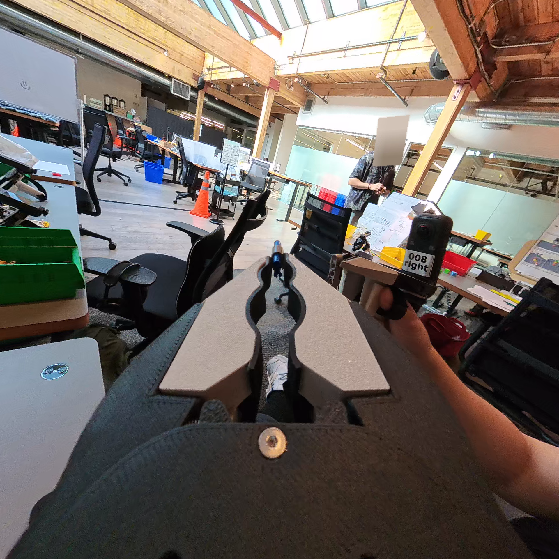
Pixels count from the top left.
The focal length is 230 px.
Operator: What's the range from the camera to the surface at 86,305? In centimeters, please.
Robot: About 57.2 cm.
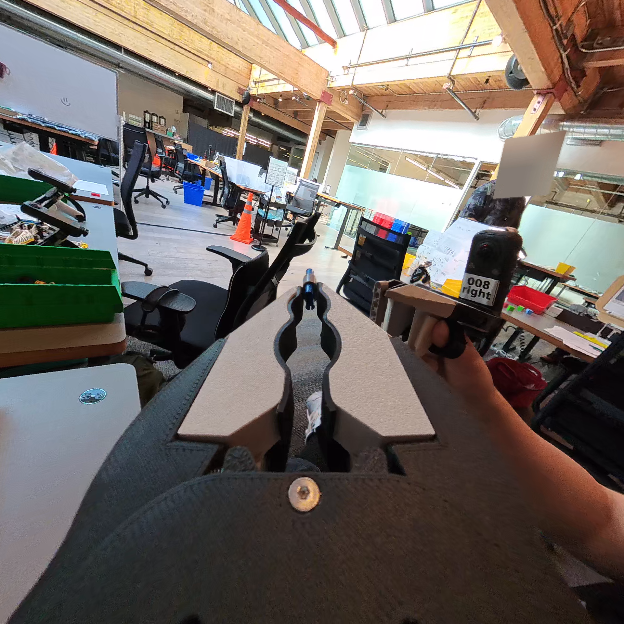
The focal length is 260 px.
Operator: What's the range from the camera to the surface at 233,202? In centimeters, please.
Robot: About 424.7 cm.
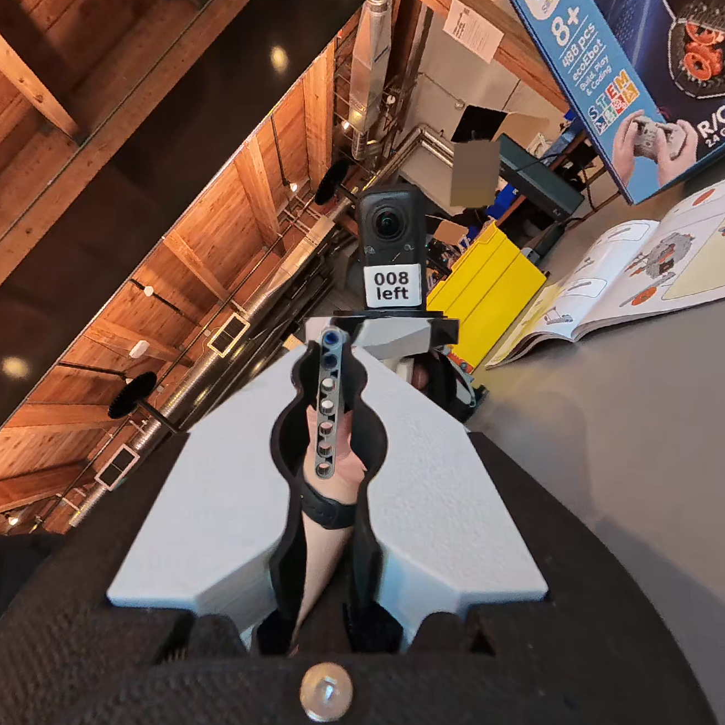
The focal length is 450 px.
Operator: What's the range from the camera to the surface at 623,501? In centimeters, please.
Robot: About 18.7 cm.
